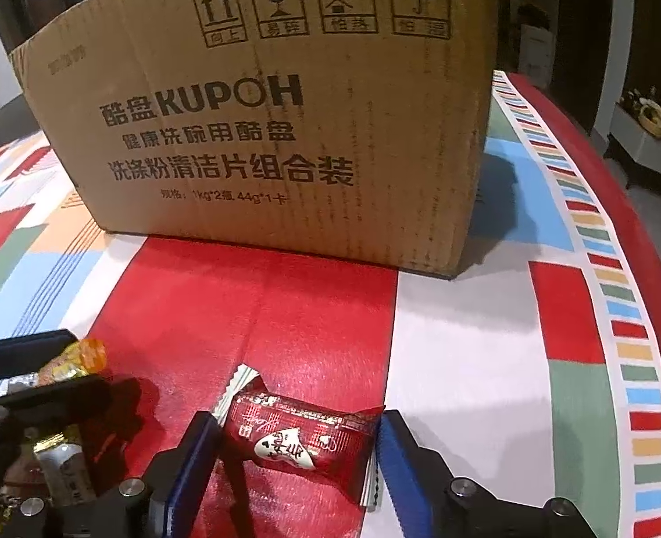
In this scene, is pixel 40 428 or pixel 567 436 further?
pixel 567 436

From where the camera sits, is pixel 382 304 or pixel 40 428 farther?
pixel 382 304

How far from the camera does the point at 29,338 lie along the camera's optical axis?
0.381ft

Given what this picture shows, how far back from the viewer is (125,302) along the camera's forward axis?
17.5 centimetres

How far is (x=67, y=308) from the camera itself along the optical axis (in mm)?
177

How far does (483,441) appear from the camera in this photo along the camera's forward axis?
0.374ft

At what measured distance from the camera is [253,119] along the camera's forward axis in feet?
0.419

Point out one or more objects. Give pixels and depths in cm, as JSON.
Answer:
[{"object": "red candy packet", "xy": [300, 438], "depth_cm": 10.3}, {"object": "table", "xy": [465, 337], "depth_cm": 14.6}]

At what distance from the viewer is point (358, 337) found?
0.150 metres

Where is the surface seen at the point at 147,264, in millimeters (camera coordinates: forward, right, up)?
(195, -109, 6)

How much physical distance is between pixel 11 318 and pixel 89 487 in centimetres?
16.4

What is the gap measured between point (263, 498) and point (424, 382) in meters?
0.076

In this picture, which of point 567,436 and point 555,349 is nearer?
point 567,436

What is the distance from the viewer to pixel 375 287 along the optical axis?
169mm

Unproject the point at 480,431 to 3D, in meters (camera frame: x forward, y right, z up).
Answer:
(0.117, 0.058, -0.059)

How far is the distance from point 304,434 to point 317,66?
0.391 feet

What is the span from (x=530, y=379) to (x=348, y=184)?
0.360 feet

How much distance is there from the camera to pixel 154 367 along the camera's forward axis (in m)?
0.146
